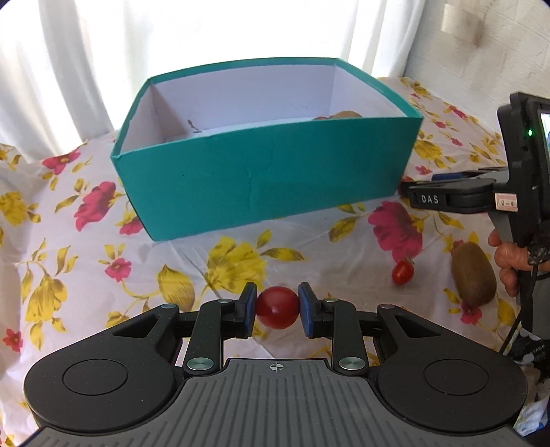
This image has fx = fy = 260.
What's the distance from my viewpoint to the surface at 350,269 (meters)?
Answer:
0.227
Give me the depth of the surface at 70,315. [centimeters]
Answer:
18.5
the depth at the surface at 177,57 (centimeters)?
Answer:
35.3
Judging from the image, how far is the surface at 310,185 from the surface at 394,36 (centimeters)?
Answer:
59.1
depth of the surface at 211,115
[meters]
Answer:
0.357
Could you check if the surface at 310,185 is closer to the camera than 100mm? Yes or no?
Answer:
No.
